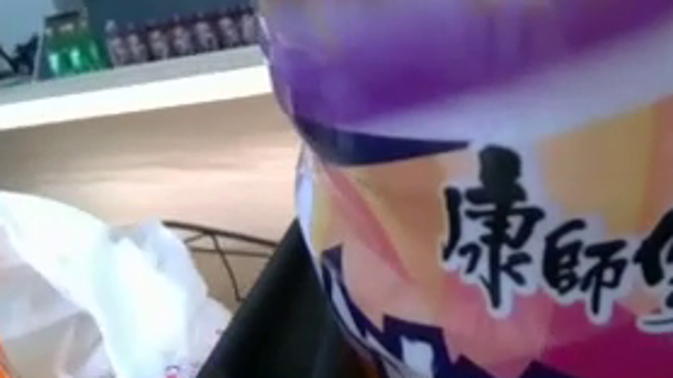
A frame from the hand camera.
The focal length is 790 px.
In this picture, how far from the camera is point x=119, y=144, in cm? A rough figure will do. around 74 cm
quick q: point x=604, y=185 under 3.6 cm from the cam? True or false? false
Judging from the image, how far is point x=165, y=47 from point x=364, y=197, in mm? around 2268 mm
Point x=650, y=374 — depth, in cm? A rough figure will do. around 7 cm
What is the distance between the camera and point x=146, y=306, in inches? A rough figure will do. around 18 in
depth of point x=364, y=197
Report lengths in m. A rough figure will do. around 0.07 m
